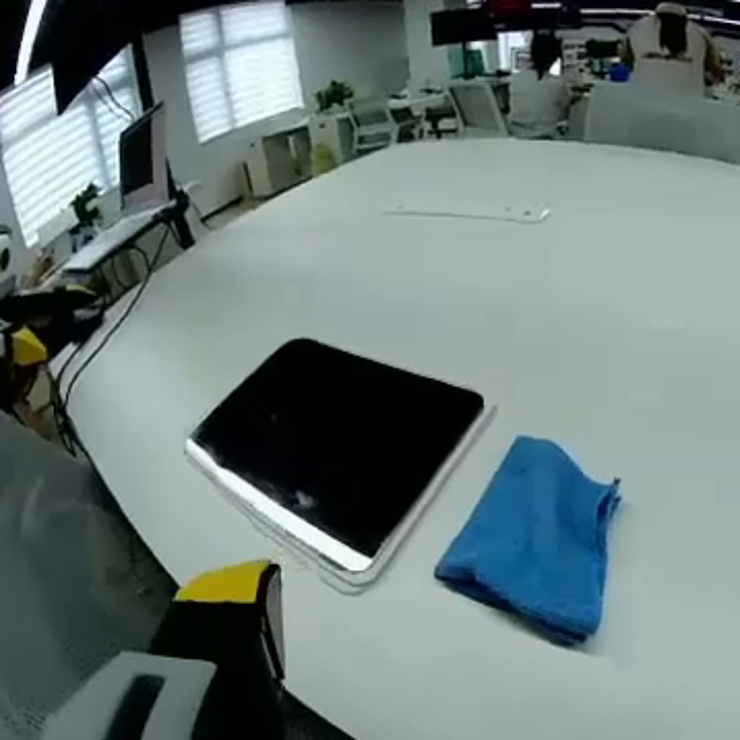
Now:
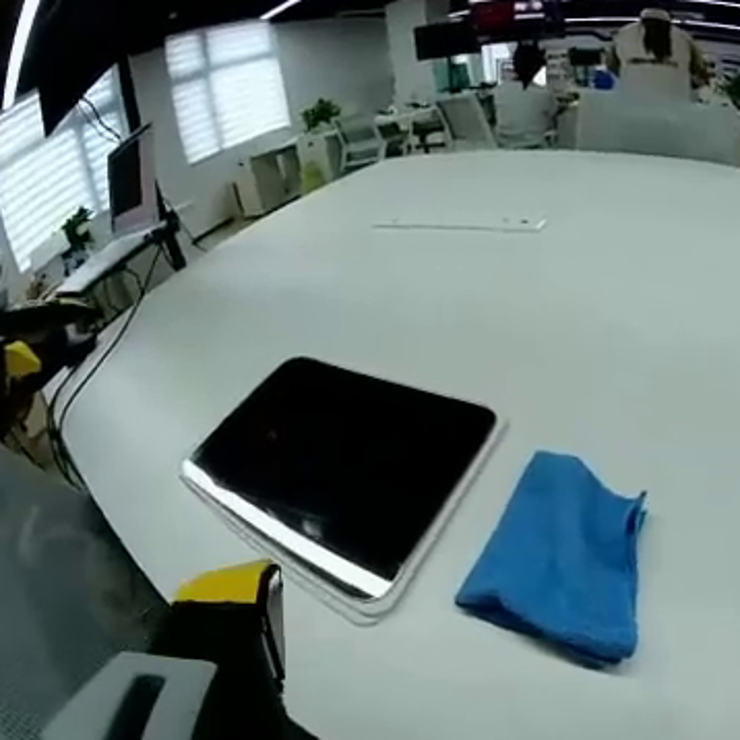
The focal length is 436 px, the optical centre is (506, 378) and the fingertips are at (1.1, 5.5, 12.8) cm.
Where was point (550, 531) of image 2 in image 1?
[526, 512]
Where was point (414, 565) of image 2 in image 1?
[397, 539]
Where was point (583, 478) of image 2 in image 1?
[561, 463]
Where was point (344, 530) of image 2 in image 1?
[333, 506]
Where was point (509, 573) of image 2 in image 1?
[486, 550]
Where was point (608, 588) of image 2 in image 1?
[579, 568]
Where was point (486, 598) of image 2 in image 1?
[463, 572]
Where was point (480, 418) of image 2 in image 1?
[469, 402]
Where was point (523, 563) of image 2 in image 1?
[500, 541]
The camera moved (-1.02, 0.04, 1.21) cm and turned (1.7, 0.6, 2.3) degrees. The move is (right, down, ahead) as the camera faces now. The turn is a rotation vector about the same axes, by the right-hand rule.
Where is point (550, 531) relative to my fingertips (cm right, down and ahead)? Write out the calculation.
Match in image 1: (526, 512)
Lens distortion: small
Without the rotation = (526, 512) rotated by (-1.7, -0.6, -2.3) degrees = (527, 525)
Parallax in x = 527 - 550 = -23 px
Pixels from centre = 527 - 506 = 21 px
Depth = (focal length * move right - pixels from centre * move ahead) / parallax = (436 * (-1.02) - 21 * 1.21) / (-23) = (-444.72 - 25.41) / (-23) = -470.13 / (-23) = 20.4 cm
Right of the camera ~ 2.1 cm
Down from the camera ~ 7.5 cm
Offset = (right, down, depth) - fingertips = (2.1, 7.5, 20.4) - (1.1, 5.5, 12.8) = (1.0, 2.0, 7.6) cm
Between the fingers? no
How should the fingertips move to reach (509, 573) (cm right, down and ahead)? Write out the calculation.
Match in image 1: (486, 550)
Lens distortion: small
Without the rotation = (486, 550) rotated by (-1.7, -0.6, -2.3) degrees = (488, 566)
Parallax in x = 488 - 509 = -21 px
Pixels from centre = 488 - 506 = -18 px
Depth = (focal length * move right - pixels from centre * move ahead) / parallax = (436 * (-1.02) - (-18) * 1.21) / (-21) = (-444.72 - (-21.78)) / (-21) = -422.94 / (-21) = 20.1 cm
Right of the camera ~ 0.1 cm
Down from the camera ~ 9.7 cm
Offset = (right, down, depth) - fingertips = (0.1, 9.7, 20.1) - (1.1, 5.5, 12.8) = (-1.0, 4.2, 7.3) cm
Between the fingers? no
